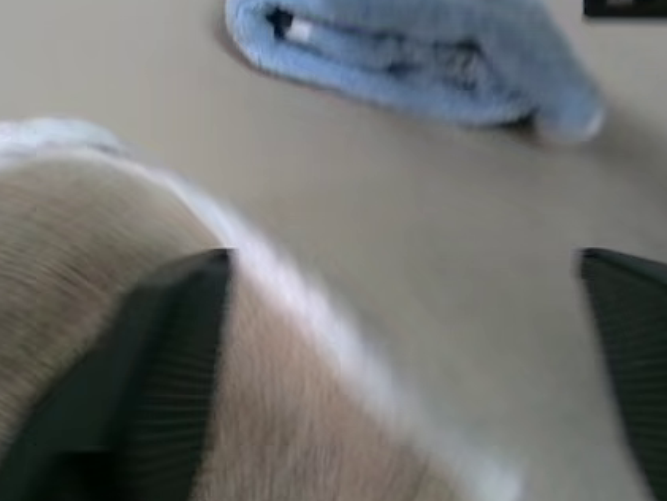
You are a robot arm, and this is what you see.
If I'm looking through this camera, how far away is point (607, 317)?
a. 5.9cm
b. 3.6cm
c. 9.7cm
c

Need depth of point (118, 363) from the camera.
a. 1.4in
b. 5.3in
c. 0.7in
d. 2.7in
d

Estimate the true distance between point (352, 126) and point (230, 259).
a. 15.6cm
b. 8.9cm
a

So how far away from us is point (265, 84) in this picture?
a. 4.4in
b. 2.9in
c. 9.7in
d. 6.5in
c

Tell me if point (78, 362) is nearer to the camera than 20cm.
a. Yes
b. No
a

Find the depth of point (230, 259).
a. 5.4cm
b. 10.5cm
b

